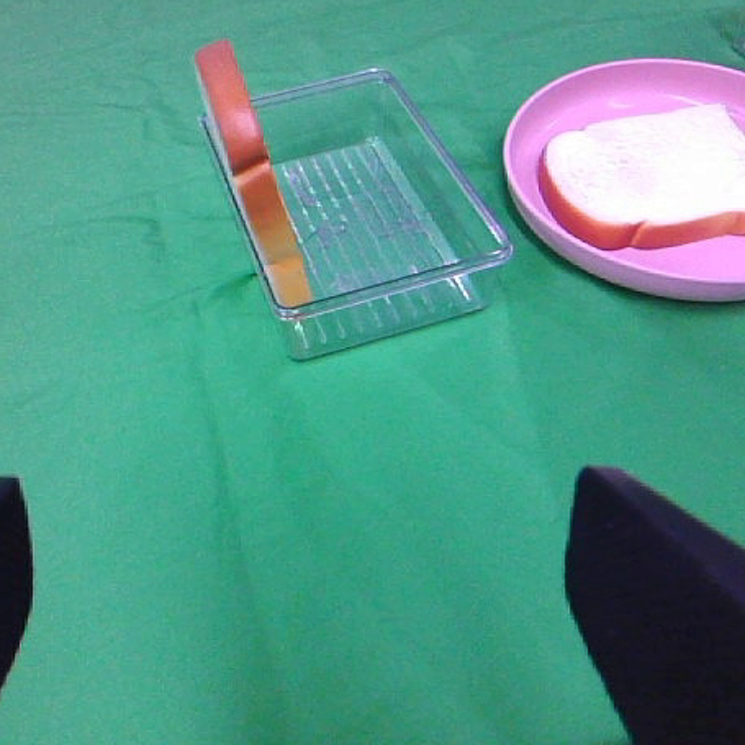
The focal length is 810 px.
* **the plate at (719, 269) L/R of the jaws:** Right.
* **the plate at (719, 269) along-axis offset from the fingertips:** 34.1 cm.
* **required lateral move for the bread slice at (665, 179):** Right.
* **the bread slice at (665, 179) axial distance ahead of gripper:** 38.6 cm.
